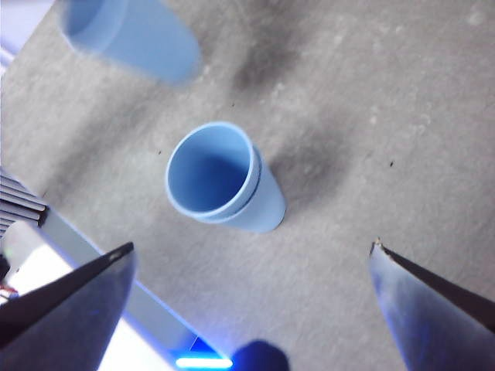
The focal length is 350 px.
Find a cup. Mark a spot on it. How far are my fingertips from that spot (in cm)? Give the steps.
Where the fingertips would meet: pixel (253, 251), depth ≈ 13.4 cm
Cup: pixel (220, 182), depth ≈ 36.9 cm
Ahead = object depth - fingertip depth = 36.9 - 13.4 = 23.5 cm
Right of the fingertips ≈ -3.5 cm
Down from the fingertips ≈ -2.8 cm
Total distance = sqrt(ahead^2 + right^2 + down^2) = sqrt(23.5^2 + (-3.5)^2 + (-2.8)^2) = 23.9 cm
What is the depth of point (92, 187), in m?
0.512
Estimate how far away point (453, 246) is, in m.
0.313
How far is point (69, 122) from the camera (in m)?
0.582
